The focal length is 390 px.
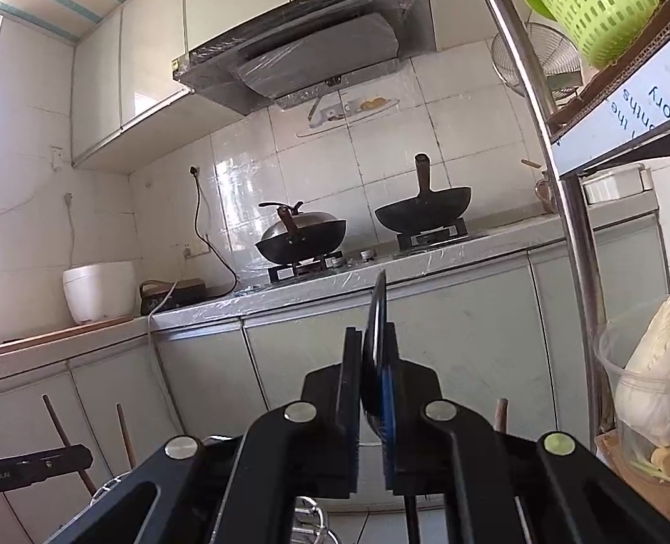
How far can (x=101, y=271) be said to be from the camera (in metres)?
1.276

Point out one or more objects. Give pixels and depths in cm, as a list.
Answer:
- black utensil (377, 325): 12.6 cm

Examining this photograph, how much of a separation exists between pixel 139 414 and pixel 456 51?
1.784 meters

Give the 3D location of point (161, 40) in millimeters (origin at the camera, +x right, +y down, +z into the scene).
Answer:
(-758, -946, 1290)

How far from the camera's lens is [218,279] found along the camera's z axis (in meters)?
1.760

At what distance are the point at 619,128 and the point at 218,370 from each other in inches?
46.01

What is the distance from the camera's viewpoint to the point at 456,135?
1.386 meters

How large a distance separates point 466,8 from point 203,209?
1.431 metres

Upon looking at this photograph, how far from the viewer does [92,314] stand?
4.182ft

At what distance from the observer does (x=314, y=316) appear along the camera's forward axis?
1022 millimetres

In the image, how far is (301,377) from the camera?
105.7cm

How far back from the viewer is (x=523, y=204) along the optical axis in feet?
4.339

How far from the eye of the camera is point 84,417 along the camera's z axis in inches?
33.88

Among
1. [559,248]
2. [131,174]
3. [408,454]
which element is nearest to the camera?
[408,454]

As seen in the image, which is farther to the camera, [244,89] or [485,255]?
[244,89]

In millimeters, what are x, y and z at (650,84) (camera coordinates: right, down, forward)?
(184, -107, 149)

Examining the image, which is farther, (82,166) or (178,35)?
(82,166)

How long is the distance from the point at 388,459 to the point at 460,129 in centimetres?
150.9
